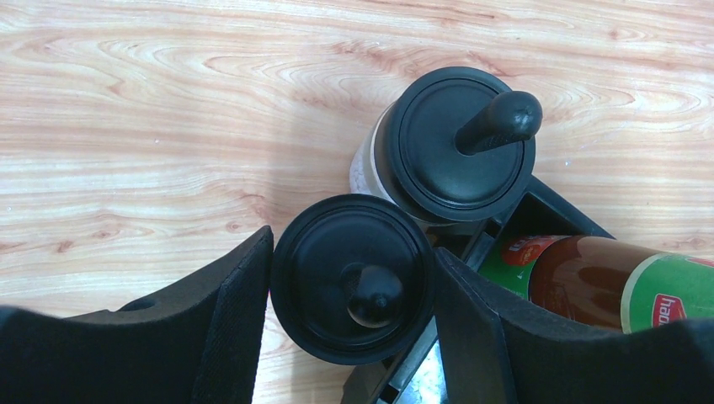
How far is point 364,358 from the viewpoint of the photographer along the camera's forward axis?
4.70 inches

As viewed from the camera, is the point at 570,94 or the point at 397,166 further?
the point at 570,94

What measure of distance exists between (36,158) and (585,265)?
297mm

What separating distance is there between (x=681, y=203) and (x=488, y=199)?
0.25 m

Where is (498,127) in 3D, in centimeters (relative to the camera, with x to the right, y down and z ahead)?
(4.0, -2.3, 10.6)

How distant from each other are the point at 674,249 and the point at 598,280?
0.21 meters

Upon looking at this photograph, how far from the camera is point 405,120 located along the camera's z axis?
0.451ft

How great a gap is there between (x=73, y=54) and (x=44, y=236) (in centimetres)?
11.2

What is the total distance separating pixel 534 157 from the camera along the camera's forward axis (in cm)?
14.6

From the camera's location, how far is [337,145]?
24.3 centimetres

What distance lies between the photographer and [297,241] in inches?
4.82

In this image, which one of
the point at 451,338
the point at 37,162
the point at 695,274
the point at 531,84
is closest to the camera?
the point at 451,338

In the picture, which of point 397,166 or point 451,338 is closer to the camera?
point 451,338

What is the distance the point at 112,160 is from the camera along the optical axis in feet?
0.72

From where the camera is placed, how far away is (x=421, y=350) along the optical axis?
0.16 m

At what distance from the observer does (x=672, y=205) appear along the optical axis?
0.929ft

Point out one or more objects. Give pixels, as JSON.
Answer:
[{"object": "squat clear bottle", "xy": [354, 283]}]

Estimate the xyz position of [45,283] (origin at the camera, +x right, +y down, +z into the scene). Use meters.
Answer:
(-0.186, 0.045, 0.210)
